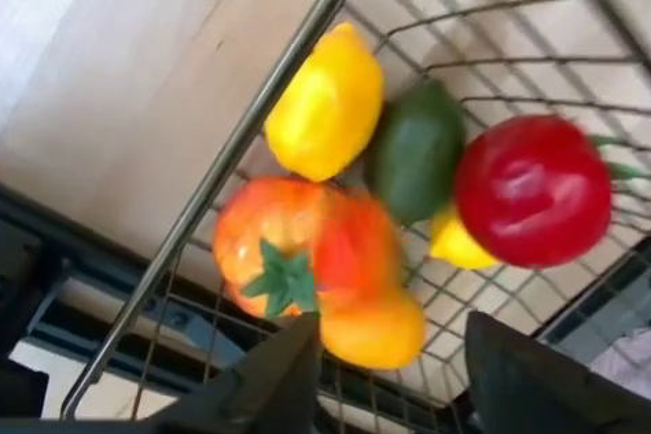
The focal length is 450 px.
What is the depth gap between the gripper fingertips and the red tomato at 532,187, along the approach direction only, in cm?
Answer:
Estimated 7.4 cm.
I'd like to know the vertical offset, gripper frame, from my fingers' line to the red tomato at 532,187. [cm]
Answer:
The red tomato at 532,187 is 2.0 cm up.
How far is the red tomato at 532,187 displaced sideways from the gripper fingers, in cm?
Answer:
6.4 cm to the right to line up with the red tomato at 532,187.
